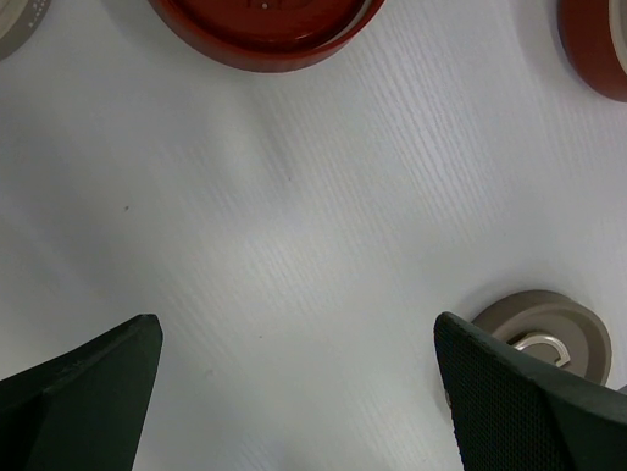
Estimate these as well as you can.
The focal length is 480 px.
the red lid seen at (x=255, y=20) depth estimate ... 20.1 cm
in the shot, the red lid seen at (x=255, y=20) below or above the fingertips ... above
